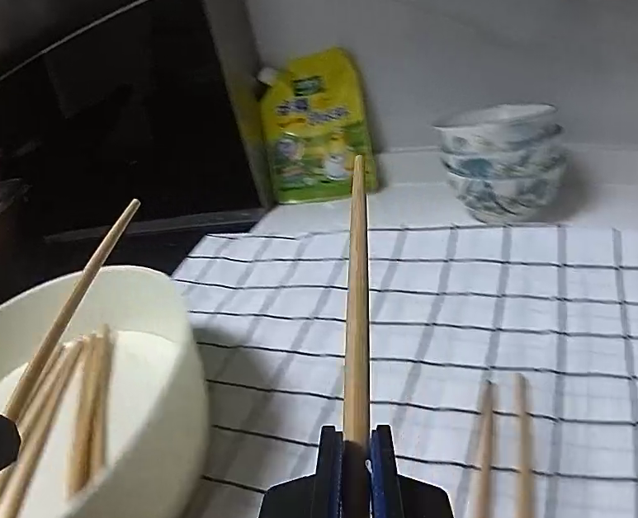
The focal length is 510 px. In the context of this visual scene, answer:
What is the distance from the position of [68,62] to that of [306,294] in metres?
0.474

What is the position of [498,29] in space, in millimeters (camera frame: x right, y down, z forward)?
(181, -247, 470)

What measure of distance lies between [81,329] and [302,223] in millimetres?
263

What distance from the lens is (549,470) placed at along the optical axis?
22.5cm

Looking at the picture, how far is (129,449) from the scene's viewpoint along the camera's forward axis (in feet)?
0.657

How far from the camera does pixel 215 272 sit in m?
0.490

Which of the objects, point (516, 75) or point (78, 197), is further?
point (78, 197)

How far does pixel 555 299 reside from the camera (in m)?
0.342

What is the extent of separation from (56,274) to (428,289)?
0.394 meters

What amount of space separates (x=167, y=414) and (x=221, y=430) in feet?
0.287

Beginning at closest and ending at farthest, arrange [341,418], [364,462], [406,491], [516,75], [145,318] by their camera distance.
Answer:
1. [406,491]
2. [364,462]
3. [341,418]
4. [145,318]
5. [516,75]

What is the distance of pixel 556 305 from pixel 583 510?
0.169 m

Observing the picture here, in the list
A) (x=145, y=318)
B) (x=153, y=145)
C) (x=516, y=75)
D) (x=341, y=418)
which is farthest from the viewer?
(x=153, y=145)

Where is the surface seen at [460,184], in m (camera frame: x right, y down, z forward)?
(0.126, -0.069, 0.442)

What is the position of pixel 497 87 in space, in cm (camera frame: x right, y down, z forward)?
(18.7, -18.9, 50.2)

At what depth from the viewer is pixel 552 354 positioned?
0.297 meters

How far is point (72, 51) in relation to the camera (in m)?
0.575

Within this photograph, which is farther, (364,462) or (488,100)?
(488,100)

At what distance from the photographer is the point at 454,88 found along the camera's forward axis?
20.57 inches

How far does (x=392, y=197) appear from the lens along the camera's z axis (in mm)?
567

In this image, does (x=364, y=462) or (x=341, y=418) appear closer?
(x=364, y=462)

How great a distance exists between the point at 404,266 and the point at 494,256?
0.075m

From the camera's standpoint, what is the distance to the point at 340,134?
0.575 metres
